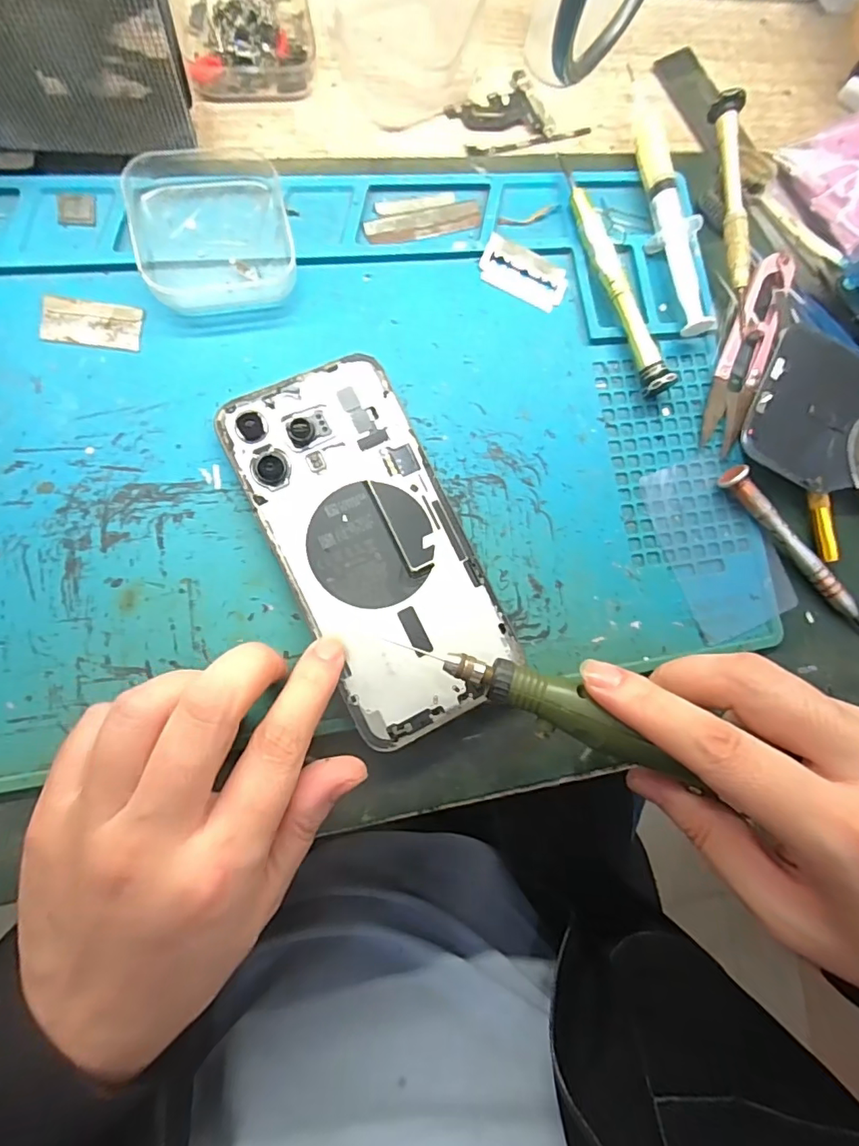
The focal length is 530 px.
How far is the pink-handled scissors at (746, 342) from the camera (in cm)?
25.8
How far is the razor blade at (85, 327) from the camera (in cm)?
22.0
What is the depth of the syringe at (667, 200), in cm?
26.1
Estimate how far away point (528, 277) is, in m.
0.25
